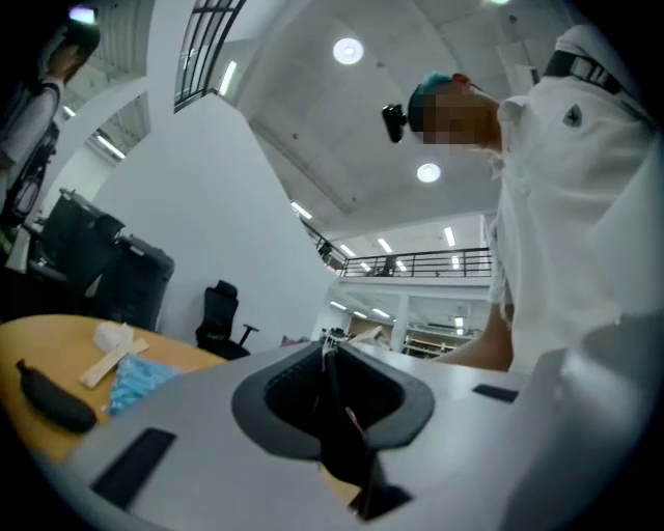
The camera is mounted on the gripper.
For the spot at pixel (376, 208) versus the spot at pixel (293, 303), closer to the camera is the spot at pixel (293, 303).
Looking through the camera, the spot at pixel (289, 235) is about 2.57m away.
Measured from the camera, the spot at pixel (384, 169) sits behind the spot at pixel (442, 264) by 0.93m.
The camera sees the spot at pixel (274, 330) at a depth of 2.32m.
The straight-line distance between the spot at pixel (384, 169) and the spot at pixel (442, 264) is 3.42m.
Taking depth into account, the spot at pixel (376, 208) and the spot at pixel (293, 303) are 4.96m apart.
